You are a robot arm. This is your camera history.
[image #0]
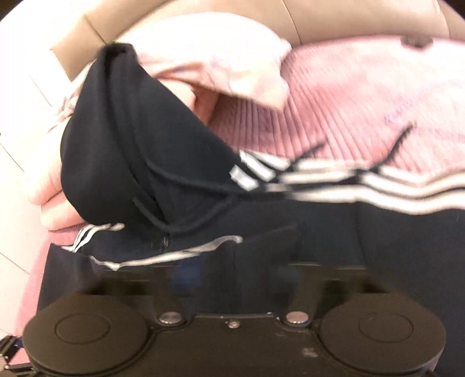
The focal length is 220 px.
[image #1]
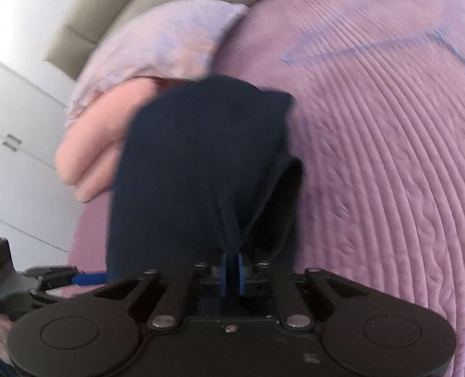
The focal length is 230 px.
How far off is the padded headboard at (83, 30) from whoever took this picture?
It's roughly 672 millimetres from the lens.
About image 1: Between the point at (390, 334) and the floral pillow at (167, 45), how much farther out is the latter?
It's 360 millimetres farther away.
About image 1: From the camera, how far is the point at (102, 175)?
The depth is 589 millimetres.
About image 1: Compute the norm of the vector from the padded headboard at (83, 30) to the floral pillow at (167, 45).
The distance is about 719 millimetres.
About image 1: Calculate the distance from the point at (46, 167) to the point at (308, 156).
roughly 1598 millimetres
